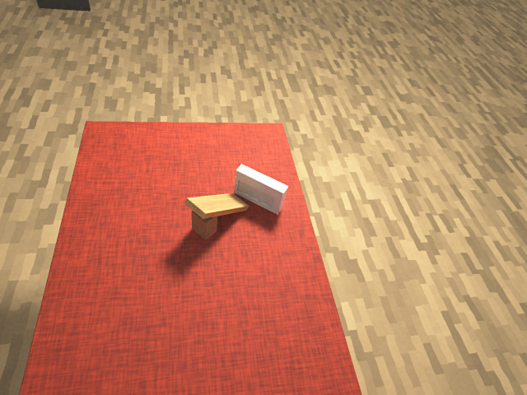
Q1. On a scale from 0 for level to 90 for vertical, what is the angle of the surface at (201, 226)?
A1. around 90 deg

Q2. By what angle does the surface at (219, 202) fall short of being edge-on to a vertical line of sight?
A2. around 56 deg

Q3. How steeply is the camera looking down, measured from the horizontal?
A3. around 48 deg

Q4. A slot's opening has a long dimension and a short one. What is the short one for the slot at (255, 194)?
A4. around 1.6 inches

